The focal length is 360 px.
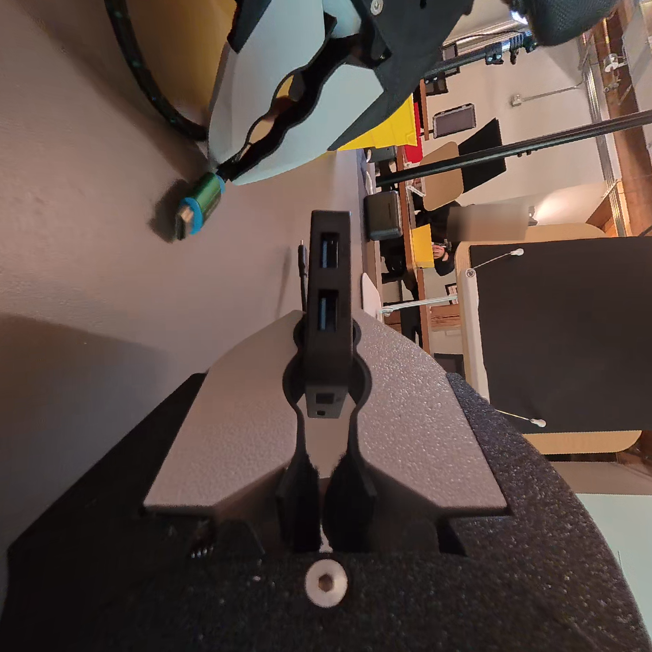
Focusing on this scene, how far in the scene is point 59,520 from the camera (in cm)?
6.1

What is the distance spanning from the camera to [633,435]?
0.49 meters

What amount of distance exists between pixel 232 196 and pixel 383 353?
16.1cm

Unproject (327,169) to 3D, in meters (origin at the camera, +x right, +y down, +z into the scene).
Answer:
(0.003, -0.184, 0.429)

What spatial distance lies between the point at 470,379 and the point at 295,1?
0.47 metres

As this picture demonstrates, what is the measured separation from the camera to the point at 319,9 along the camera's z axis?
15.4 centimetres

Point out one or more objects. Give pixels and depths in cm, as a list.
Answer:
- dark grey box-shaped switch (328, 312): 10.4 cm

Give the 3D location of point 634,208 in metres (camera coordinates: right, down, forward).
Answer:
(3.659, -1.385, 4.207)

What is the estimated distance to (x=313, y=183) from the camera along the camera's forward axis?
0.37 meters

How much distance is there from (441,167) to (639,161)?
432.7 cm

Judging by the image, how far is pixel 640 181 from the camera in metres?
4.21

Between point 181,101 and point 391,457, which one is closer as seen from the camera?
point 391,457

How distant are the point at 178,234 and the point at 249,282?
2.61 inches

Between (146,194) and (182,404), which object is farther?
(146,194)

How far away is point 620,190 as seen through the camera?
422.0 centimetres

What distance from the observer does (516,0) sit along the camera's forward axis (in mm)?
116

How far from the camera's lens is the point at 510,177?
478.5cm

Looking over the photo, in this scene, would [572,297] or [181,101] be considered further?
[572,297]
